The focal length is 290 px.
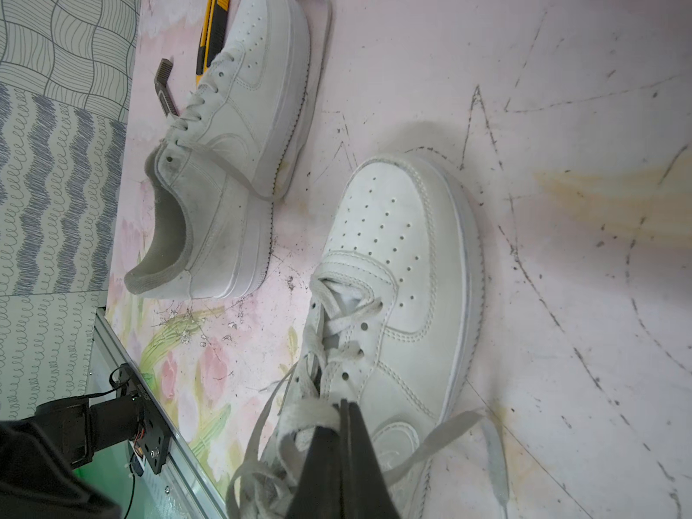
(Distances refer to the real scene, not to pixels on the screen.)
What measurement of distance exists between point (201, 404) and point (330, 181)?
322mm

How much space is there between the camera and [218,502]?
13.82 inches

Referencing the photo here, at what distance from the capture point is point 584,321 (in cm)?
15.7

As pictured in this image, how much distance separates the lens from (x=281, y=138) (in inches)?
10.81

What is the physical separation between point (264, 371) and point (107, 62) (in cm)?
65.3

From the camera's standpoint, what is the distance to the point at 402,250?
158mm

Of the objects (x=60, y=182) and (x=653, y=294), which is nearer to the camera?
(x=653, y=294)

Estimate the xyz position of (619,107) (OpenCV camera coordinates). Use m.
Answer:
(0.138, -0.072, 0.150)

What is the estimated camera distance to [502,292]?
0.589 feet

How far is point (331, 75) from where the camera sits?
0.26 meters

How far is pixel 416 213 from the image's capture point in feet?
0.53

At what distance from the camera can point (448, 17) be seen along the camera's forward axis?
0.20 m

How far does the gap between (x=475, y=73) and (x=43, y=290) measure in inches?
31.92

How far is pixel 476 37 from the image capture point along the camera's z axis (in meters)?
0.19

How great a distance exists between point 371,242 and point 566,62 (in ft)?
0.47

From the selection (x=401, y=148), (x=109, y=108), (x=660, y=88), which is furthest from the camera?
(x=109, y=108)

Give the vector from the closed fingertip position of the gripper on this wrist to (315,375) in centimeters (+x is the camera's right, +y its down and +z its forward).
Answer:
(-1.4, 0.8, 5.6)

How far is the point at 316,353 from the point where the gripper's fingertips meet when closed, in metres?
0.06

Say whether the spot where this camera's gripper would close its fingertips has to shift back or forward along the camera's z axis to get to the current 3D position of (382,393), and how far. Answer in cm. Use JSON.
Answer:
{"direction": "forward", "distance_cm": 5.7}

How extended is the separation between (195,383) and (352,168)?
34.1 cm

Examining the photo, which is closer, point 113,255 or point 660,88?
point 660,88

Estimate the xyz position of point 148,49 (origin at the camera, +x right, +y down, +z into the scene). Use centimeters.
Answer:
(-35.7, -35.3, 50.4)

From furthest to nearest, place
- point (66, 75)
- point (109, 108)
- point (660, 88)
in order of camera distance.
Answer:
point (109, 108) > point (66, 75) > point (660, 88)

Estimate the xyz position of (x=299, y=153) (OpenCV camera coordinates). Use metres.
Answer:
(-0.046, -0.097, 0.281)

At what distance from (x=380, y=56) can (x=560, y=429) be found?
26.1 cm

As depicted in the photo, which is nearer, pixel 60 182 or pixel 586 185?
pixel 586 185

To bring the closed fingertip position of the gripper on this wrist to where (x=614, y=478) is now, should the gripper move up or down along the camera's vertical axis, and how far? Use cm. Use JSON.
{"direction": "down", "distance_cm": 5.3}
